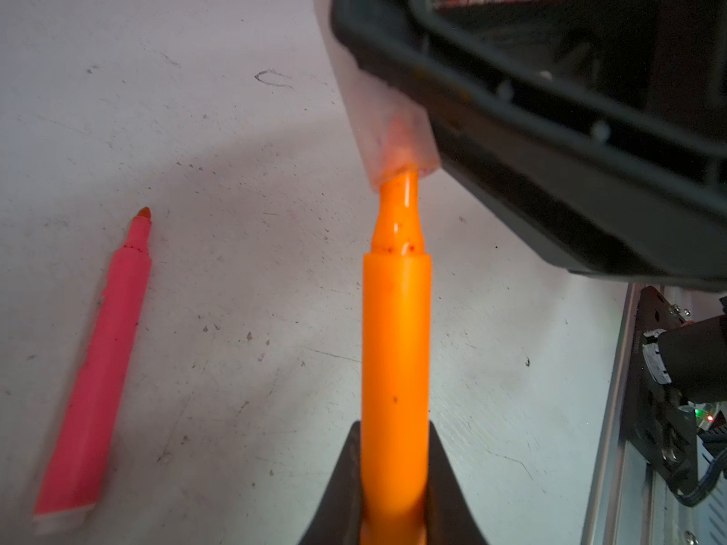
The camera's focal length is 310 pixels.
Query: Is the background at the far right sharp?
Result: No, slightly blurry
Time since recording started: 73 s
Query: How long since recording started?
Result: 73 s
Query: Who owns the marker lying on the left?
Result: The photo can't show who owns it.
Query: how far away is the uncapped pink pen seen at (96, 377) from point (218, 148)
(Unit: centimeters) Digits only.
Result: 13.8
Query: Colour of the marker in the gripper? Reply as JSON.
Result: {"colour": "orange"}
